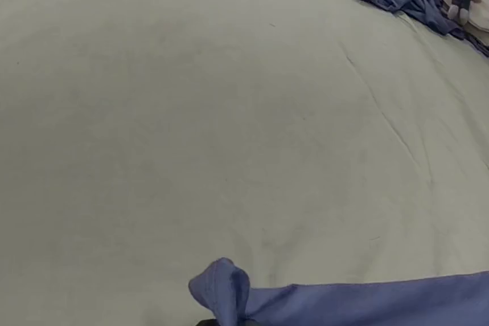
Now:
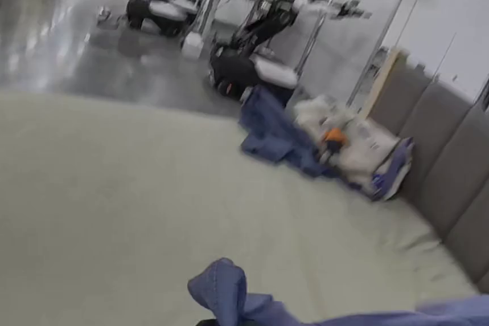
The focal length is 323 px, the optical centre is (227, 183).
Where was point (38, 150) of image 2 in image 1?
[59, 6]
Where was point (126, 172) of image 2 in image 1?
[191, 12]
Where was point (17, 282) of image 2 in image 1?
out of view
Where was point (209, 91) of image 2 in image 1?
out of view
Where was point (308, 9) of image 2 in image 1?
out of view
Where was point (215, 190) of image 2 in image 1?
[328, 33]
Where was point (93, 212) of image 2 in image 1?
[138, 63]
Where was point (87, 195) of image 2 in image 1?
[130, 42]
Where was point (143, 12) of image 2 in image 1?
out of view
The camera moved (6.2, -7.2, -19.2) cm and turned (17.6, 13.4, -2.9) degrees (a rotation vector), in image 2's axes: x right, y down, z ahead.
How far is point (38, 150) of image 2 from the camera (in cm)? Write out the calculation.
Match in image 1: (59, 6)
Lens distortion: too large to triangulate
Depth: about 51.8 cm
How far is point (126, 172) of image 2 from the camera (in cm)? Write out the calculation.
Match in image 1: (191, 12)
Lens distortion: too large to triangulate
Depth: about 55.8 cm
